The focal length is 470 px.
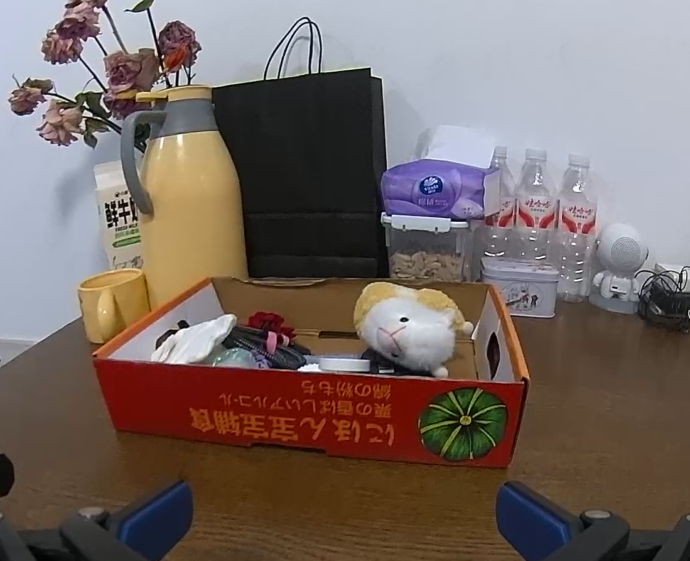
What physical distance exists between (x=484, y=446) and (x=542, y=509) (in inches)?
7.99

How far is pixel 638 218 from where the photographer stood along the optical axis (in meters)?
0.635

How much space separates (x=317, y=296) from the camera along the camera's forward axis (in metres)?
0.521

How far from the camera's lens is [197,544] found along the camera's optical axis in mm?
231

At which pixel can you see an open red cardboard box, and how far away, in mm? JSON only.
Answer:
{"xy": [319, 416], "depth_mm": 302}

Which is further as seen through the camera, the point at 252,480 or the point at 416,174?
the point at 416,174

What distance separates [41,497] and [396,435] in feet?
0.875

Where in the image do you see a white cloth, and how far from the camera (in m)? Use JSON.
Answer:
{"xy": [196, 337], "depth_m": 0.353}

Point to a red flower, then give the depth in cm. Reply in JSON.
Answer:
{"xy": [269, 321], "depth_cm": 48.3}

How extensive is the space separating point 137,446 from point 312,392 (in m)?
0.158

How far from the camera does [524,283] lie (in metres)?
0.578

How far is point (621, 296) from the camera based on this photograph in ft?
2.044

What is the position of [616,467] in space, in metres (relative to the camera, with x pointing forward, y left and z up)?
(0.281, -0.202, -0.128)

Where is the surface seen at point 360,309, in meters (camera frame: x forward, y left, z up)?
(0.402, -0.013, -0.025)

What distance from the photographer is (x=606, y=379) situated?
0.413 m

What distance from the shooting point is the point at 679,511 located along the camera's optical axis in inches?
8.93

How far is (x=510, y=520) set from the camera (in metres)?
0.110

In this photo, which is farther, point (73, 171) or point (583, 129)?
point (73, 171)

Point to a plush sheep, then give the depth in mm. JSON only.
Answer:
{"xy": [407, 325], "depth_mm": 336}

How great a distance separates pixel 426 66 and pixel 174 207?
1.380 ft

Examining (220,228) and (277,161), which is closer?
(220,228)
